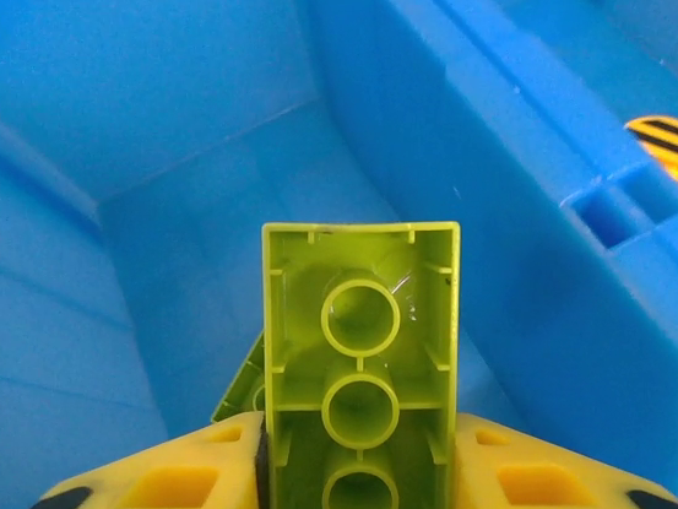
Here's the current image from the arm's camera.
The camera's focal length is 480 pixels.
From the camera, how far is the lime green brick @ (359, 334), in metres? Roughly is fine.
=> 0.09
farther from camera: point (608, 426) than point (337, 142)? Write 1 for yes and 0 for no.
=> 0
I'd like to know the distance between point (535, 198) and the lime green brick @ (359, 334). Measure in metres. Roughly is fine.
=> 0.04
